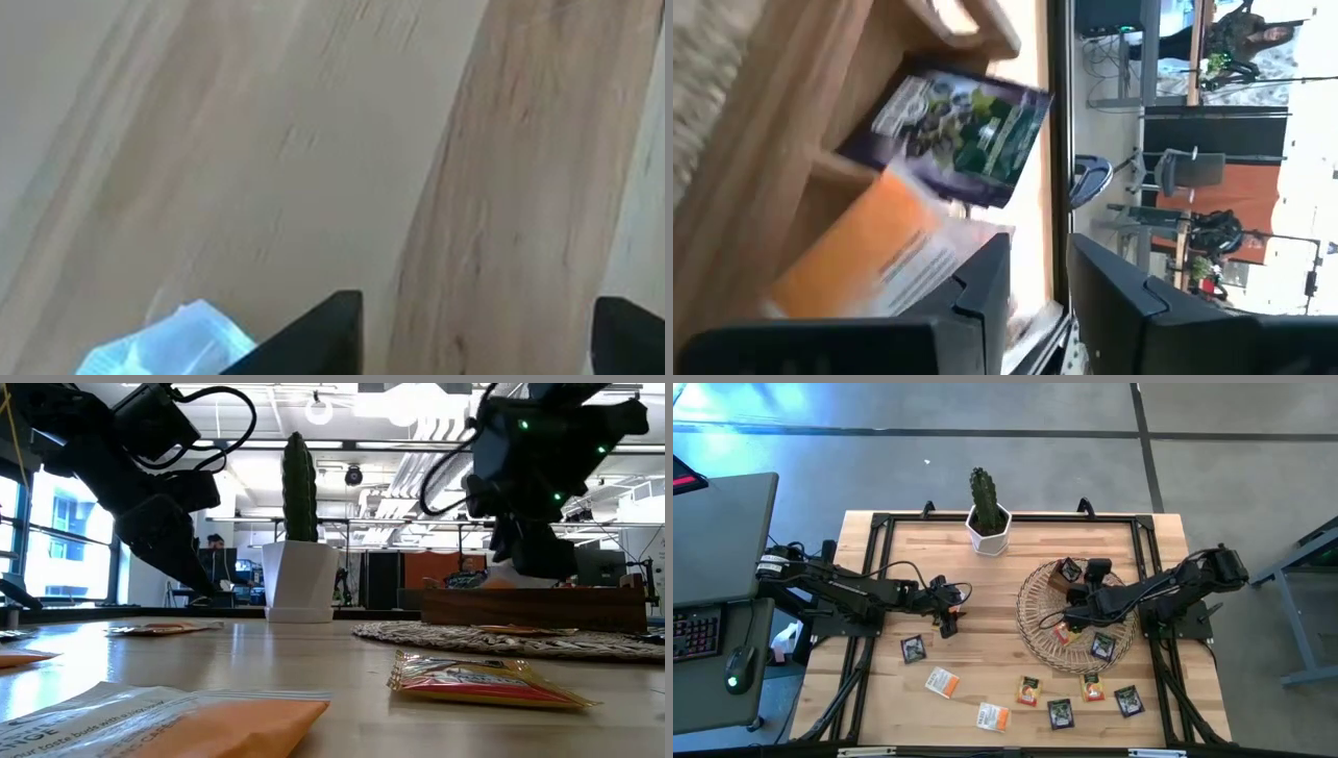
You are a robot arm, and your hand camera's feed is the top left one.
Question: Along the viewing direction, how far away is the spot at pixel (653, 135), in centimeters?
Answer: 15.7 centimeters

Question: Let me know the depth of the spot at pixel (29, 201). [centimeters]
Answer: 16.8 centimeters

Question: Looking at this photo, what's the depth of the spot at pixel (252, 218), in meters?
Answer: 0.160 meters

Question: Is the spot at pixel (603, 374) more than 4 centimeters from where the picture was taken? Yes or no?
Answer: Yes

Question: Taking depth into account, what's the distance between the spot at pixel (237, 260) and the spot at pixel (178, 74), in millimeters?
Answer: 50 millimeters

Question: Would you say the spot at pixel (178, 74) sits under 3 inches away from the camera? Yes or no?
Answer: No

